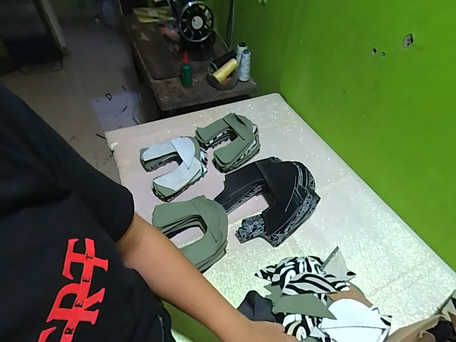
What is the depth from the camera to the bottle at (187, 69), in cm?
96.8
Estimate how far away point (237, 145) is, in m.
0.711
